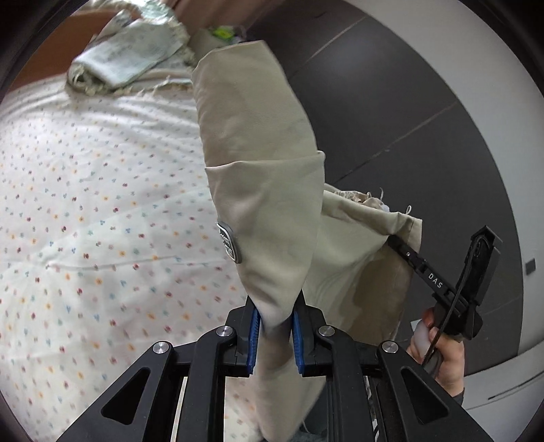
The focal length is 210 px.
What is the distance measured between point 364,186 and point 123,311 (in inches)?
44.36

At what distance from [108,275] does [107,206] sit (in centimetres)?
9.3

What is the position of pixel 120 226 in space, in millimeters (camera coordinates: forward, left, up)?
(219, 200, 13)

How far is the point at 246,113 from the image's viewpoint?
81 mm

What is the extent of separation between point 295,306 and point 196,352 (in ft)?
0.179

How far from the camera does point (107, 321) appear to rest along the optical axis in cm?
16.7

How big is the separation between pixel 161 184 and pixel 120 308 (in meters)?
0.190

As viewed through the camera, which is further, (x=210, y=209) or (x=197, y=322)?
(x=210, y=209)

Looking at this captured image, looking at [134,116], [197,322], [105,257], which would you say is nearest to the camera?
[105,257]

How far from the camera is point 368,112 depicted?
857 mm

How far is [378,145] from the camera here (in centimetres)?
89.6

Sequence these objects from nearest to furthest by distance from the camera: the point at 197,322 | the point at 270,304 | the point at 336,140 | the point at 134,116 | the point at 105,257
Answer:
1. the point at 270,304
2. the point at 105,257
3. the point at 197,322
4. the point at 134,116
5. the point at 336,140

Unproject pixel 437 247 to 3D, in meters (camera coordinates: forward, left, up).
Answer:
(0.864, -0.870, -0.060)

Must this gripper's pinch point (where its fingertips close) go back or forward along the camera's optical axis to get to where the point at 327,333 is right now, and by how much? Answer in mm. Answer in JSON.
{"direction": "back", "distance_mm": 53}

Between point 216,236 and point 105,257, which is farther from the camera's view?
point 216,236

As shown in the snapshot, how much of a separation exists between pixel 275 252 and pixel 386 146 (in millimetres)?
1066

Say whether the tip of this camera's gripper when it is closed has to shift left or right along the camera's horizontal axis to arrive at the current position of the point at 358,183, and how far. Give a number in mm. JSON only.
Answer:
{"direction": "right", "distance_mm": 461}

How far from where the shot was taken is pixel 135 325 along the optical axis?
188 millimetres

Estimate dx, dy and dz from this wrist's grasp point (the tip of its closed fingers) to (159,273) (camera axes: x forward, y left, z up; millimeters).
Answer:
(104, 146, -13)

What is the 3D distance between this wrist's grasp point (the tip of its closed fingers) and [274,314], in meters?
0.034

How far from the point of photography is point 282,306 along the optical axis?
0.318ft

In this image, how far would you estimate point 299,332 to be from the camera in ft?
0.271

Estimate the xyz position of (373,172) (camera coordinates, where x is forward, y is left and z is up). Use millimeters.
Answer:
(972, -520, 331)

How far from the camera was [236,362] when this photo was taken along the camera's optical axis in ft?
0.220

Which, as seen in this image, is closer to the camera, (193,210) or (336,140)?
(193,210)

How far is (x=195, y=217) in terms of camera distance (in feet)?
0.990

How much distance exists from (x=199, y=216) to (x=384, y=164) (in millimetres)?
975
